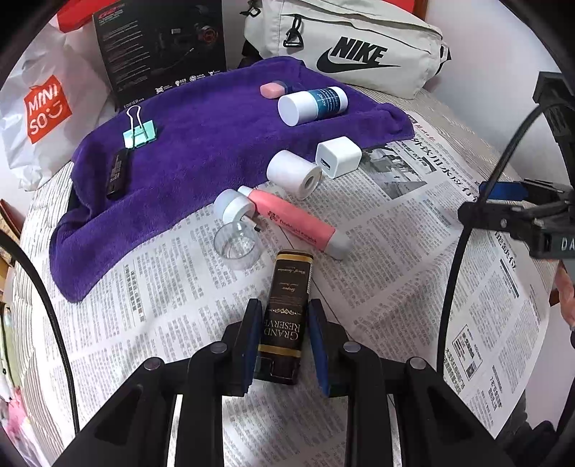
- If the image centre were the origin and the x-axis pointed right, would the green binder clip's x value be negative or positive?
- Negative
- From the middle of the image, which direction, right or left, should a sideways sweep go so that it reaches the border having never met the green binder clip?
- Right
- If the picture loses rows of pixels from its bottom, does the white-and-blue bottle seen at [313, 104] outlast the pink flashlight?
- Yes
